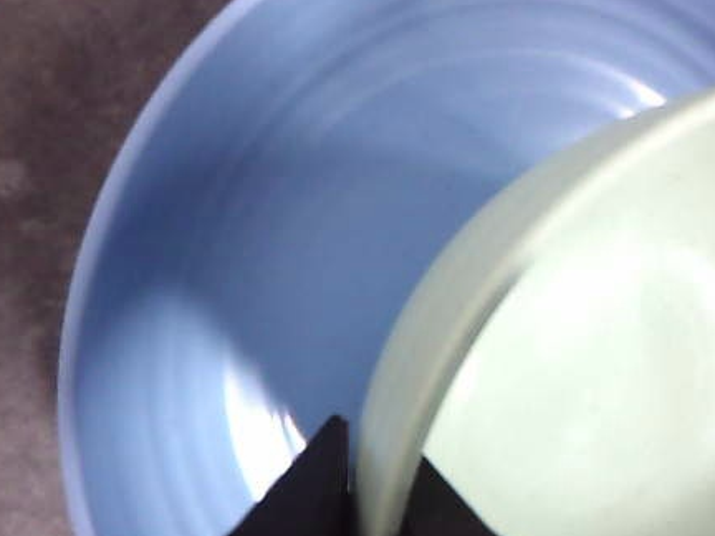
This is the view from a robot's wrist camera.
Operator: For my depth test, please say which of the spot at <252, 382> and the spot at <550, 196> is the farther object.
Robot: the spot at <252, 382>
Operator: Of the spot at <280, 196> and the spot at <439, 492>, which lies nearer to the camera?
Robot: the spot at <439, 492>
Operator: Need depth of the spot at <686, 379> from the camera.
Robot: 16.6 cm
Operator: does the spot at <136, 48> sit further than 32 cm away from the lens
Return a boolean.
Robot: false
